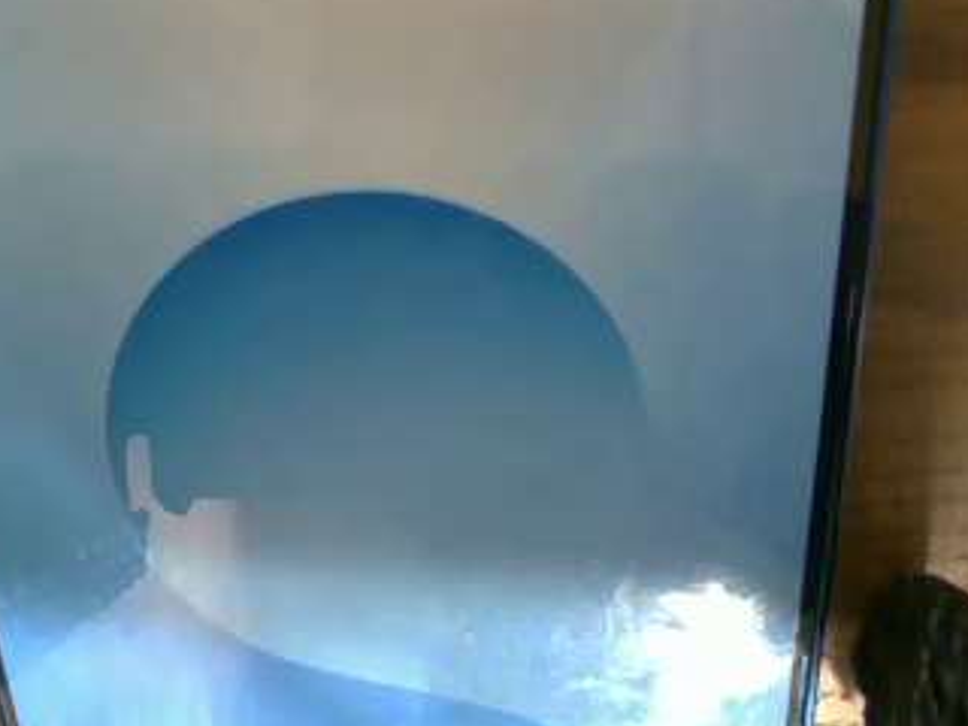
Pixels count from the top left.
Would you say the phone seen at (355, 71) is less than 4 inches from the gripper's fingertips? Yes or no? yes
